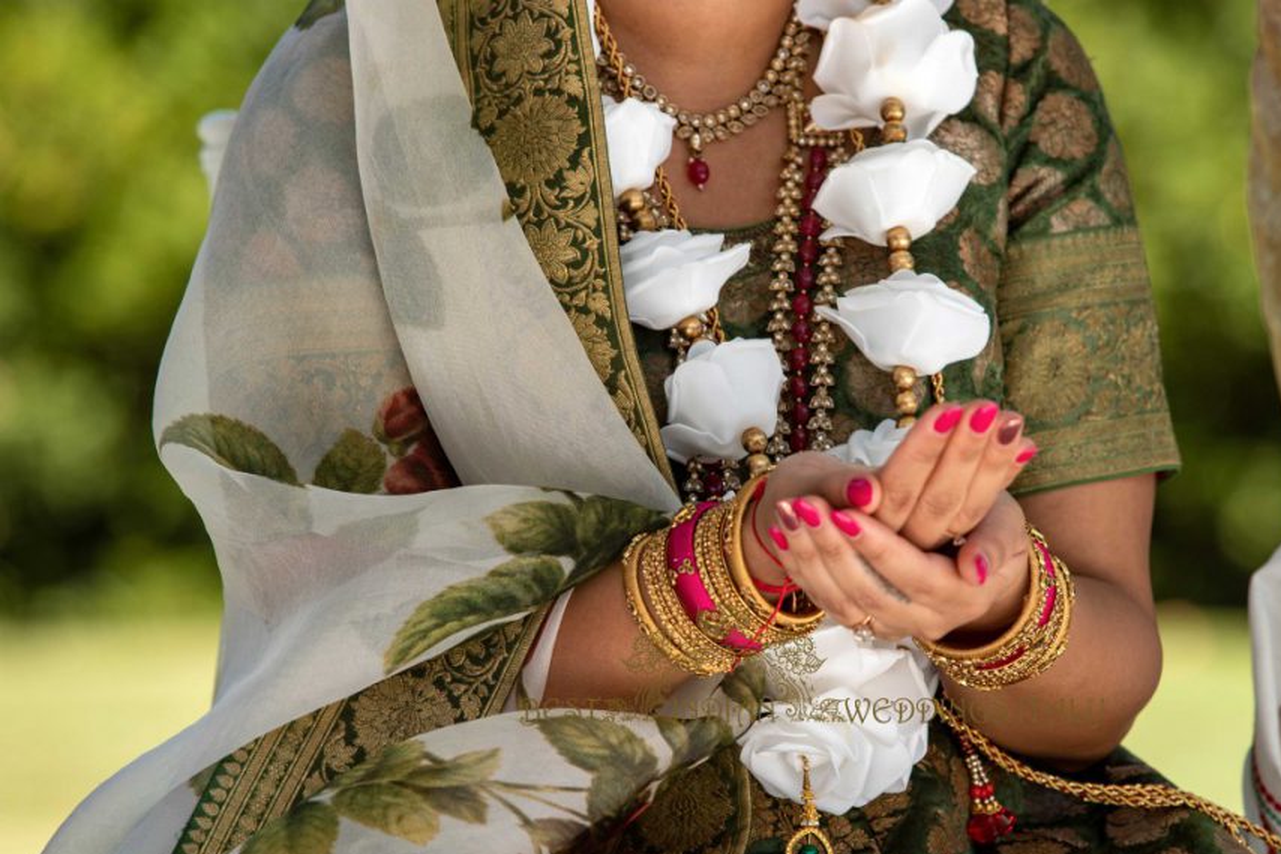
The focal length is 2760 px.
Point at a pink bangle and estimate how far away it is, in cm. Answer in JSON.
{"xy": [695, 581], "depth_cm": 128.0}
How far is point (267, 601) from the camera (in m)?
1.331
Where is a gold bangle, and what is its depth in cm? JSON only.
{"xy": [1020, 638], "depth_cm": 131.7}
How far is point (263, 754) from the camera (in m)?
1.289
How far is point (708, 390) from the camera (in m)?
1.371
